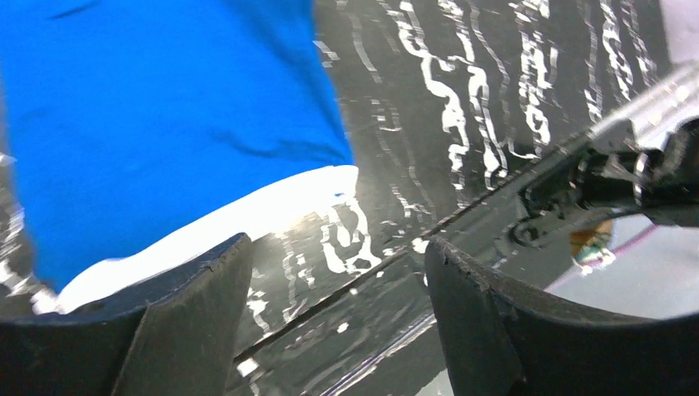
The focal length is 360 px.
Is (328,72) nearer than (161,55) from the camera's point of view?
No

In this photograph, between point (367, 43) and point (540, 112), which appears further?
point (540, 112)

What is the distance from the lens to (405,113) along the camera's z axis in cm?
29.0

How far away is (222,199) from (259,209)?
0.93 inches

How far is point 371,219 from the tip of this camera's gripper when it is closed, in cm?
13.5

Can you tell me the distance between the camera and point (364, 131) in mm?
275

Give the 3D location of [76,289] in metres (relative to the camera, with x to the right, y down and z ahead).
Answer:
(-0.144, 0.047, 0.190)

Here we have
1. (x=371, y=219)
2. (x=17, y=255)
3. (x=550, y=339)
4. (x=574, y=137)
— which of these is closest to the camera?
(x=550, y=339)

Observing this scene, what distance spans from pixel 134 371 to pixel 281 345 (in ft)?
0.663

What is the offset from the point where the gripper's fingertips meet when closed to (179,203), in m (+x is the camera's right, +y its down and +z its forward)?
(-0.096, -0.017, 0.064)

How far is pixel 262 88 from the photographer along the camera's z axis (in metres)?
0.232

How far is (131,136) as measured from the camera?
201 millimetres

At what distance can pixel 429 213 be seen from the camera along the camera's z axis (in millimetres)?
308

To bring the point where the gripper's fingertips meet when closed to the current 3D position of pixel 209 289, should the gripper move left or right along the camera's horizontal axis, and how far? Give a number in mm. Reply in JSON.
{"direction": "left", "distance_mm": 37}

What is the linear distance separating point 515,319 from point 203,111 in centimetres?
20.3

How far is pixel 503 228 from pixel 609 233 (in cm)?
18.4

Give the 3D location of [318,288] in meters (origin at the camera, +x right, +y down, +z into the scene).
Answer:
(-0.018, 0.065, 0.266)

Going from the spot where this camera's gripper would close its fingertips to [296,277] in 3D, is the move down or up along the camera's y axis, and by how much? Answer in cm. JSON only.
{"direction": "down", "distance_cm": 3.7}

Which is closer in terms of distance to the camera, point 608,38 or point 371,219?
point 371,219

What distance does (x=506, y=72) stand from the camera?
0.339 m

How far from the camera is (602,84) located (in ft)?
1.339

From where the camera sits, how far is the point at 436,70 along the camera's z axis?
0.989ft

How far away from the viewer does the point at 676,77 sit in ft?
1.576

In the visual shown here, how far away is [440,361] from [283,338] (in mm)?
153

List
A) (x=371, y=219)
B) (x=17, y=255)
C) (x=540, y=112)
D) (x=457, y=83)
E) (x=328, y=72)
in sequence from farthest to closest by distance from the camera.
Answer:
(x=540, y=112)
(x=457, y=83)
(x=371, y=219)
(x=328, y=72)
(x=17, y=255)

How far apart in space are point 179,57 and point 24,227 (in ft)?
0.410

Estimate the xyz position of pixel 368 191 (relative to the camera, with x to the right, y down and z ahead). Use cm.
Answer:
(2.0, -0.8, 27.9)
